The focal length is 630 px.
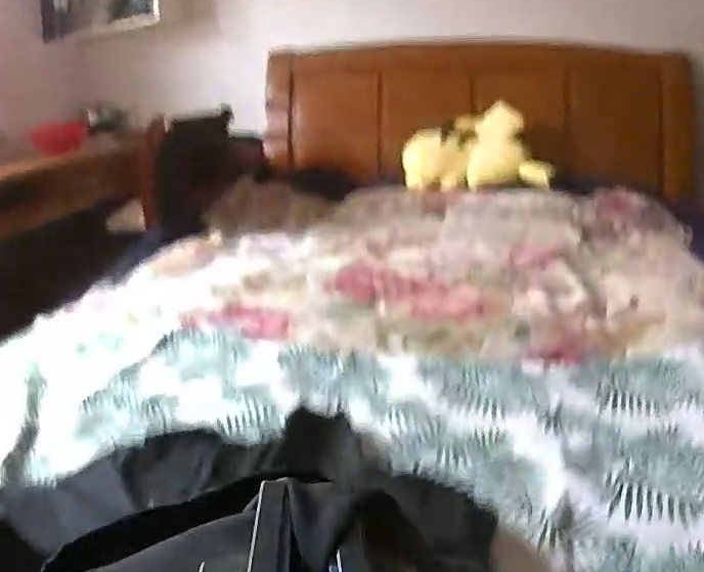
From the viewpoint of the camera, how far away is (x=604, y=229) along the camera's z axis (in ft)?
5.137

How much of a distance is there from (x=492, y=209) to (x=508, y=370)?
3.030ft

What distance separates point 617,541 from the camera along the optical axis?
0.493 m

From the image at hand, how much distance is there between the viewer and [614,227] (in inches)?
62.02

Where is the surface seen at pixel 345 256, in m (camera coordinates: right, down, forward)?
(-0.015, -0.068, 1.449)

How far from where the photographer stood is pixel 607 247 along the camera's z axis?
1434mm

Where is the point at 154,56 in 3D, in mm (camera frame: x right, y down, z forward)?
(-769, -927, 2304)

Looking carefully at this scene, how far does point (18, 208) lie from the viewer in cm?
163.7

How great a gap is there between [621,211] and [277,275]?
3.244 ft

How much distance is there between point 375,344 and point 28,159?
154.3 cm

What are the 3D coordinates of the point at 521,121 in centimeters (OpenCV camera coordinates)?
(51.6, -50.2, 181.7)

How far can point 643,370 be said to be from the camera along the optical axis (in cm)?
78.8

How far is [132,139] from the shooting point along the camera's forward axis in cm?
225.0

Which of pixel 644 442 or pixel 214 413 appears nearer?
pixel 644 442

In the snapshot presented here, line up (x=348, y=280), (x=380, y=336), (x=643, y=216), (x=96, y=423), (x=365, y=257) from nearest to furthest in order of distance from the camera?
(x=96, y=423) → (x=380, y=336) → (x=348, y=280) → (x=365, y=257) → (x=643, y=216)

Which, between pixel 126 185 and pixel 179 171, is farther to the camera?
pixel 126 185

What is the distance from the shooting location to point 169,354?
3.015 feet

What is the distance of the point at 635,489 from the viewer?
1.835 ft

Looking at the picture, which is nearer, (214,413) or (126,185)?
(214,413)

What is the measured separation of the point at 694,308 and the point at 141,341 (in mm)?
892

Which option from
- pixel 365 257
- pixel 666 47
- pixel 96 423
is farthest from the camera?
pixel 666 47

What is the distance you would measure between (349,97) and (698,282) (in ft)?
4.635

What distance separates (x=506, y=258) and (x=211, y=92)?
1430mm
